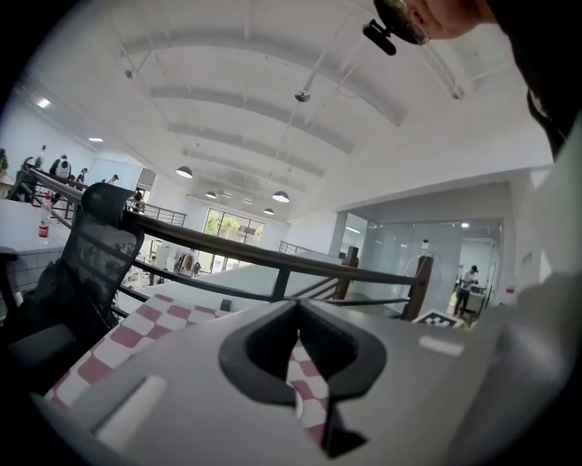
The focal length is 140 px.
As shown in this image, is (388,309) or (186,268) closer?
(388,309)

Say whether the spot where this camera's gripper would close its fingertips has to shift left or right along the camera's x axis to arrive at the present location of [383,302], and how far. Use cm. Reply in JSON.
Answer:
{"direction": "right", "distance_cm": 76.3}

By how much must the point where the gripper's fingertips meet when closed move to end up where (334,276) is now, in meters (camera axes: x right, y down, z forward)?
(0.215, 0.187, 0.632)

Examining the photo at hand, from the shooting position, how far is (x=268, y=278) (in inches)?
78.60

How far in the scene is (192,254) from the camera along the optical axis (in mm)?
4815

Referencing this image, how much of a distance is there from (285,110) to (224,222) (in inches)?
171.68

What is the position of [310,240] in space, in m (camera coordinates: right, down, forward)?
(0.519, 0.234, 4.470)

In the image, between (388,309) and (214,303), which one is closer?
(214,303)

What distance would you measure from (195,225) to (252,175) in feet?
9.815

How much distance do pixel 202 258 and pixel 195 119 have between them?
15.670 ft

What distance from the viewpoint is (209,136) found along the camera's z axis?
3097mm

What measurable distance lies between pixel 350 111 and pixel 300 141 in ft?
4.767

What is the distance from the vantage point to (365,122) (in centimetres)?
207.6

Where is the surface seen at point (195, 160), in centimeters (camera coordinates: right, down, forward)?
(-366.0, -271.1, 411.3)

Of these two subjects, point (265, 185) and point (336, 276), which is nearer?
point (336, 276)

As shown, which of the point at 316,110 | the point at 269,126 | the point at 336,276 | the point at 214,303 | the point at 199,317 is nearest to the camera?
the point at 199,317

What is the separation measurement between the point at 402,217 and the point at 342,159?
7.439ft

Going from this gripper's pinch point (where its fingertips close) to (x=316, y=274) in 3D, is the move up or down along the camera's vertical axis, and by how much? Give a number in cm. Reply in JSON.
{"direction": "down", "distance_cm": 16.3}

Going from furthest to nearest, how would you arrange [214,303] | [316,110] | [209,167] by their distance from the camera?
1. [209,167]
2. [316,110]
3. [214,303]

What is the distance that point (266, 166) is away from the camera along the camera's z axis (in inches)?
167.97

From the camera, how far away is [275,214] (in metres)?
5.670

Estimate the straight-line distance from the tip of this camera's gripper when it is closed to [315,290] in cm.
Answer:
246.9

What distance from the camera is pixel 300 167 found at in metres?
3.953

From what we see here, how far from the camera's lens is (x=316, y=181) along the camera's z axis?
14.921ft

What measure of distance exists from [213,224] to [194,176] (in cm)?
222.0

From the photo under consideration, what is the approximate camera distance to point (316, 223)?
14.506 ft

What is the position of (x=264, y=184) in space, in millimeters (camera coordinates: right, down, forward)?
(-1210, -1960, 5216)
